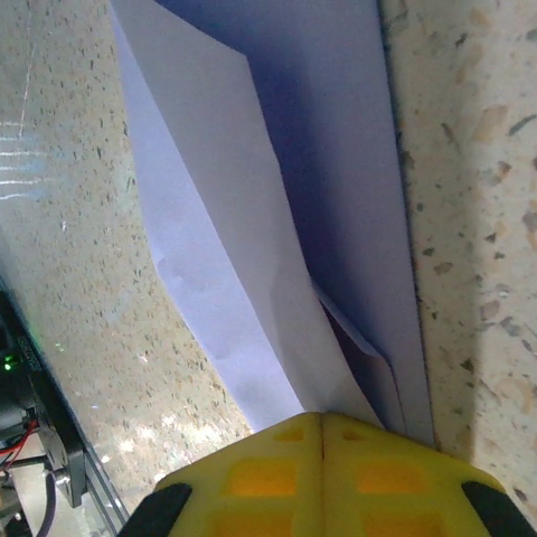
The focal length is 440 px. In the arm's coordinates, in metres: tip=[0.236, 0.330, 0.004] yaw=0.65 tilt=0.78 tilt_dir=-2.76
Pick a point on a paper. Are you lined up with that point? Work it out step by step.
Paper: pixel (224, 245)
Where the gripper would land, going straight down: (331, 432)
Error right in the image ≈ -0.032 m
Error up in the image ≈ 0.037 m
Image right, in the arm's axes = (cos(yaw), sin(yaw)) = (cos(0.65), sin(0.65)) = (0.796, 0.605)
Image up, in the arm's axes = (-sin(yaw), cos(yaw)) = (-0.605, 0.796)
Move = error right × image right + error up × image up = -0.032 × (0.796, 0.605) + 0.037 × (-0.605, 0.796) = (-0.048, 0.010) m
Target = tip + move = (0.236, 0.330) + (-0.048, 0.010) = (0.188, 0.340) m
Distance to move = √((-0.048)² + 0.010²) = 0.049 m
Lined up (within 0.02 m)? 0.049 ≥ 0.02, so no
